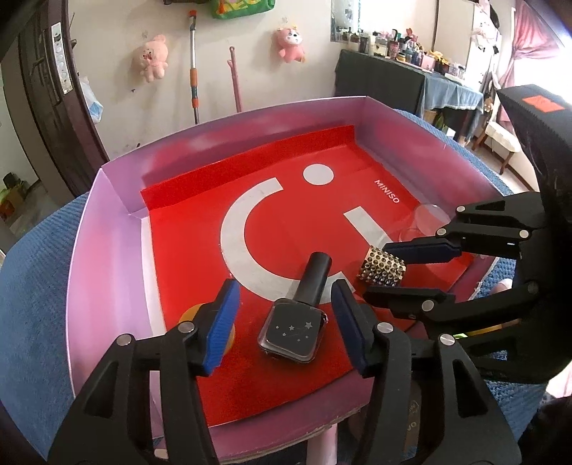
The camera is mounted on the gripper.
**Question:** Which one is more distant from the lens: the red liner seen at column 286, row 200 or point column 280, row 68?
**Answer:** Point column 280, row 68.

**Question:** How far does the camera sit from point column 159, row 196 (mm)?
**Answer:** 191 millimeters.

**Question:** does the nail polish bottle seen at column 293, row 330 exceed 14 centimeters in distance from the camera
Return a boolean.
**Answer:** False

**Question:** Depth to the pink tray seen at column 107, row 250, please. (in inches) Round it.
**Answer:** 5 inches.

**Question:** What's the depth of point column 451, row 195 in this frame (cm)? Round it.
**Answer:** 17 centimeters.

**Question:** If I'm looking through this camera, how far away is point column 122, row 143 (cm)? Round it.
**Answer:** 94 centimeters.

